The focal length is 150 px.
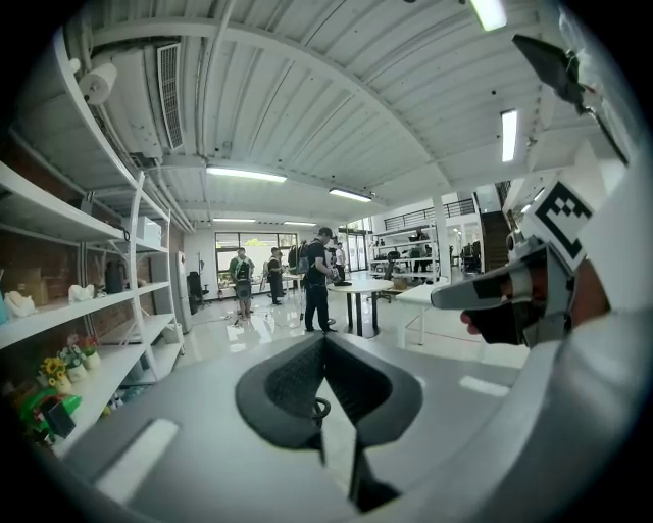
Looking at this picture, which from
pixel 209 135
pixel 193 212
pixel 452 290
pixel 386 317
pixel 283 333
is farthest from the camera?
pixel 193 212

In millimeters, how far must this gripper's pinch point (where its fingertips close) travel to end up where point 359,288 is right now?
1930

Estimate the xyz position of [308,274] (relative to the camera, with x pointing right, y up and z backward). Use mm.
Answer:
(-223, -172, -2088)

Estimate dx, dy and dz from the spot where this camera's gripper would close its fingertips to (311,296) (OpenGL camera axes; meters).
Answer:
(-0.195, -0.439, -2.023)

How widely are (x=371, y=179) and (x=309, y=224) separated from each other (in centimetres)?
252.7

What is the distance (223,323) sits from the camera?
2791mm

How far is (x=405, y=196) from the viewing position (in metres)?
4.165

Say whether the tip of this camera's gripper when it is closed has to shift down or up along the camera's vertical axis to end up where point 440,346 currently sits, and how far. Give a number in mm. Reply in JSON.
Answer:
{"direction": "down", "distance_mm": 979}

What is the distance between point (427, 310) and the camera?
270.6 cm

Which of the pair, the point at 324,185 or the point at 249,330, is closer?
the point at 249,330

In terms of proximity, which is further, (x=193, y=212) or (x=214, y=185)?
(x=193, y=212)

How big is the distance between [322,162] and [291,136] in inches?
32.54

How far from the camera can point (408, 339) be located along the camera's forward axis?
70.79 inches

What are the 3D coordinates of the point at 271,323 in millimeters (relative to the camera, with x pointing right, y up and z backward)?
(-1031, -1199, -2808)

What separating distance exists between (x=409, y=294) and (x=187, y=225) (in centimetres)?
569.0

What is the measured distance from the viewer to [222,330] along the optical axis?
241.8 cm

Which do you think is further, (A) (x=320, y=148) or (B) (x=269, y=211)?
(B) (x=269, y=211)

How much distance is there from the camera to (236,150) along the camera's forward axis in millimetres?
1859

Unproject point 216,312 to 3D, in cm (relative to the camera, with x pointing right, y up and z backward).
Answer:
(-288.3, -134.6, -353.8)

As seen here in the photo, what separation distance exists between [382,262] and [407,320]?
7.118 ft

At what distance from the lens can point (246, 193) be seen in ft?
10.836

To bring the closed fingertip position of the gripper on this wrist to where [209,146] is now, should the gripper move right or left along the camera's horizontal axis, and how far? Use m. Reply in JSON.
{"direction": "left", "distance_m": 1.664}

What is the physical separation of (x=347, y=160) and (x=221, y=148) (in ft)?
6.785

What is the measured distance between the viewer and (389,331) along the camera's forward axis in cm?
210.6

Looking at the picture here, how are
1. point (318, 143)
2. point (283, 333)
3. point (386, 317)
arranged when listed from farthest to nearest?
point (386, 317) → point (283, 333) → point (318, 143)

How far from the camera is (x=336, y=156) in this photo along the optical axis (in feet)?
7.737

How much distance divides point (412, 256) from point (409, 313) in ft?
5.410
